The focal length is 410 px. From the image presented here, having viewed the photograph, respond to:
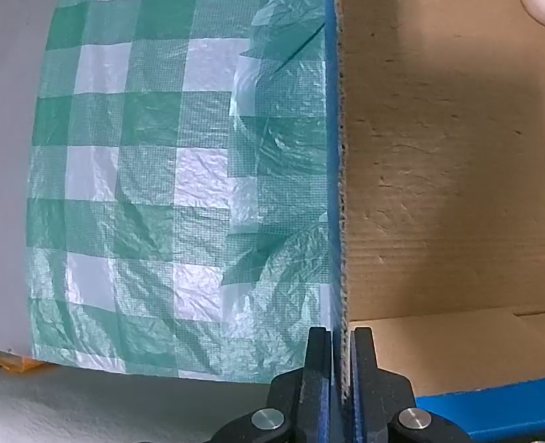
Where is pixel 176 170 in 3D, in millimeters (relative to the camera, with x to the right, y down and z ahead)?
(-49, -26, 203)

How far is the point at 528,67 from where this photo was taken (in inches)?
7.02

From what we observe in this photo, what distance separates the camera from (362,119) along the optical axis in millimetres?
191

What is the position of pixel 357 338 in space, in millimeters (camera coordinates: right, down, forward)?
(23, 33, 110)

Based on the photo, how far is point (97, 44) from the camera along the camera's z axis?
20.5 centimetres

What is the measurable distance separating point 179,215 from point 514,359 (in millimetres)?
168

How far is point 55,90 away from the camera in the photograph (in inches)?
8.25

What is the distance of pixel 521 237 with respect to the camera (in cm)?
18.4

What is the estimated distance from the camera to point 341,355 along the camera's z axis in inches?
4.02

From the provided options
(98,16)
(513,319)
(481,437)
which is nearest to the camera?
(481,437)

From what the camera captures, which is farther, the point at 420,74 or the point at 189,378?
the point at 189,378

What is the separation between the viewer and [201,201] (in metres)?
0.202

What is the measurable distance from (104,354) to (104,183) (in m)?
0.096

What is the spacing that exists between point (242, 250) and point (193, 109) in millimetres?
76

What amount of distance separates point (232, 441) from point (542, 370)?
0.390 feet

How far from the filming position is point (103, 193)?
0.208m

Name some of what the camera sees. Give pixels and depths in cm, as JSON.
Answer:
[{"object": "open cardboard box", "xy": [471, 197], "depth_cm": 18.7}]

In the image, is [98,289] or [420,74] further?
[98,289]
